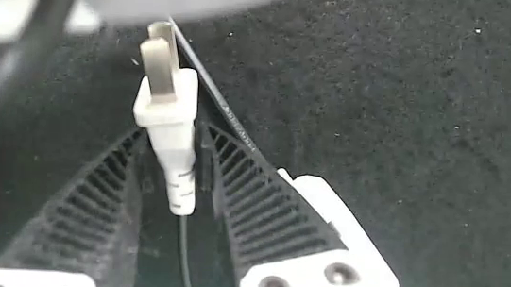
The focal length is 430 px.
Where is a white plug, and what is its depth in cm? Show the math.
Pixel: (168, 92)
Endpoints: (135, 118), (193, 119)
Size in the image = √((193 − 135)² + (119 − 118)²) = 58 px
Actual size ≈ 1.5 cm
Distance from the camera = focal length × actual size / size in the image = 430 × 1.5 / 58 = 11.1 cm
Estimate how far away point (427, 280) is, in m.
0.17
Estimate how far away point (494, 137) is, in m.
0.18
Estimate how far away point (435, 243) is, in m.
0.17
